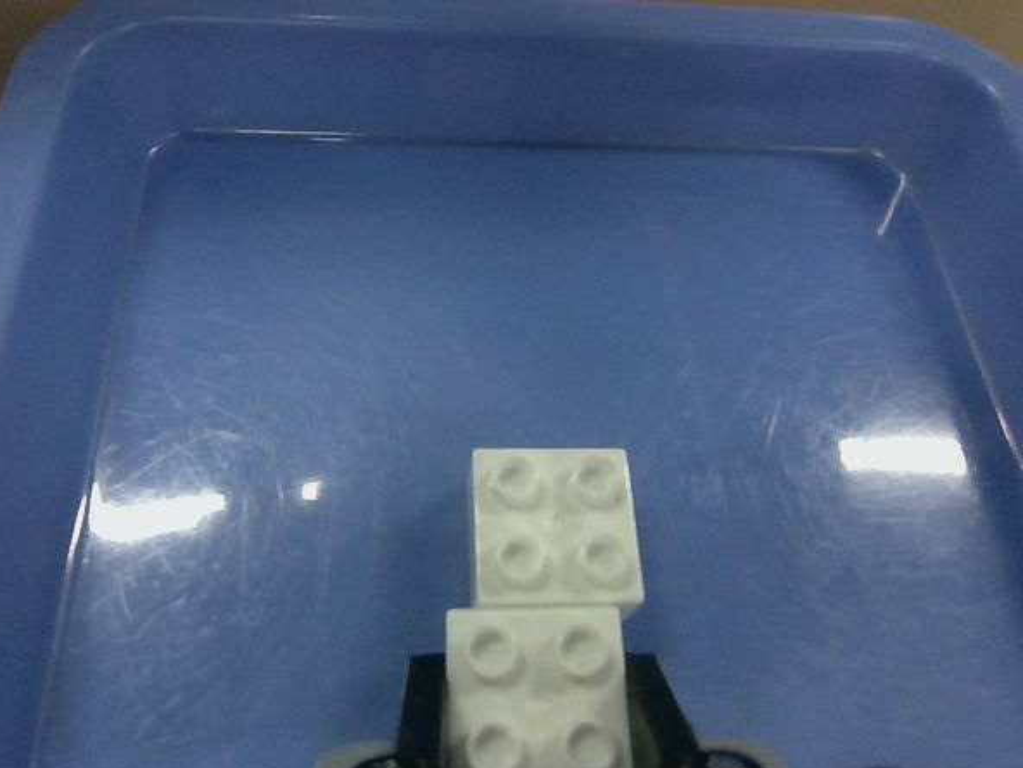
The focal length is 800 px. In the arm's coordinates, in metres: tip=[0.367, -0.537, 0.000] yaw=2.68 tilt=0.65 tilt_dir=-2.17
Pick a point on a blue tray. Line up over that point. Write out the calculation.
Blue tray: pixel (348, 345)
Going straight down, the gripper lands at: (532, 704)
Gap right in the image ≈ -0.042 m
Gap up in the image ≈ 0.084 m
Image right, in the arm's axes = (cos(yaw), sin(yaw)) = (cos(2.68), sin(2.68)) = (-0.895, 0.445)
Image up, in the arm's axes = (-sin(yaw), cos(yaw)) = (-0.445, -0.895)
Move = gap right · image right + gap up · image up = -0.042 · (-0.895, 0.445) + 0.084 · (-0.445, -0.895) = (0.000, -0.094) m
Target = tip + move = (0.367, -0.537) + (0.000, -0.094) = (0.367, -0.631) m
Distance to move = √(0.000² + (-0.094)²) = 0.094 m
Lined up to begin with (within 0.02 m)? 0.094 ≥ 0.02, so no
